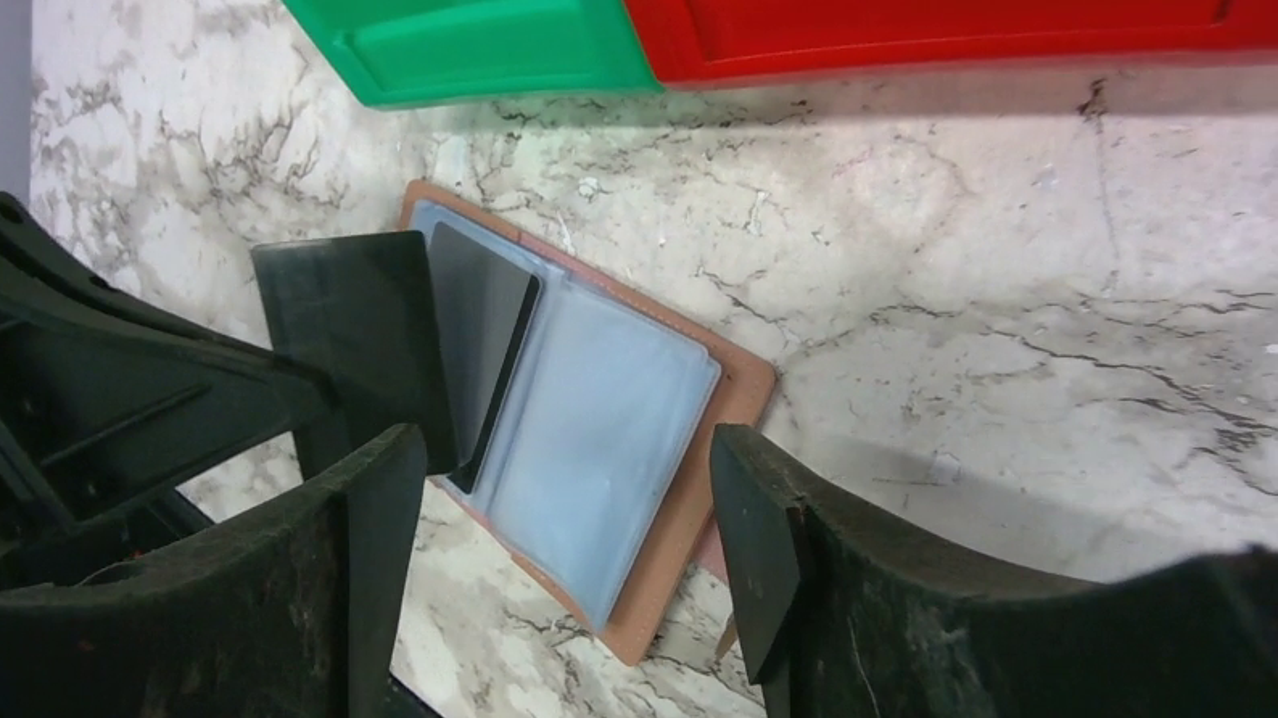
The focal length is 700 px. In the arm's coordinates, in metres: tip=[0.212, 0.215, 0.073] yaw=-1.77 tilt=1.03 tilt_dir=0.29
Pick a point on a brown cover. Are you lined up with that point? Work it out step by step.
Brown cover: pixel (739, 396)
Spot straight below the gripper: (685, 417)
Gap right in the image ~ 0.011 m
Gap up in the image ~ 0.006 m
Image right, in the arm's axes = (cos(yaw), sin(yaw)) = (cos(-1.77), sin(-1.77)) = (-0.198, -0.980)
Image up, in the arm's axes = (-sin(yaw), cos(yaw)) = (0.980, -0.198)
Move = gap right * image right + gap up * image up = 0.011 * (-0.198, -0.980) + 0.006 * (0.980, -0.198) = (0.004, -0.012) m
New position = tip + move = (0.212, 0.215) + (0.004, -0.012) = (0.216, 0.203) m
Distance to move = sqrt(0.004**2 + (-0.012)**2) = 0.013 m
Lined up (within 0.02 m)? 0.013 < 0.02, so yes
